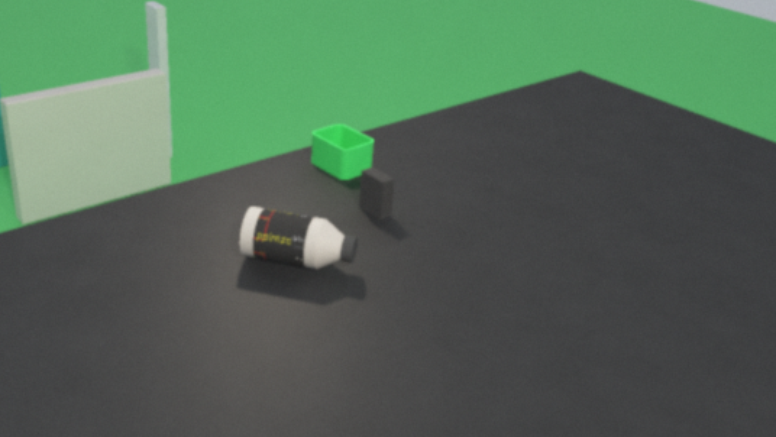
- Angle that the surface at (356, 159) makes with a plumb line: 0 deg
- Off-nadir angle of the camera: 61 deg
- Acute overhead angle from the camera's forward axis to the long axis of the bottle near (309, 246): 81 deg
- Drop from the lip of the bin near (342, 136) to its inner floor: 4.3 centimetres
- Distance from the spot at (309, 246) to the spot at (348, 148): 32.3 centimetres
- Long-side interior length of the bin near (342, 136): 7.1 centimetres
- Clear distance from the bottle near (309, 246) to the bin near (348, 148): 19.3 centimetres
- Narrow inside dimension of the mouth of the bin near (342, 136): 5.3 centimetres
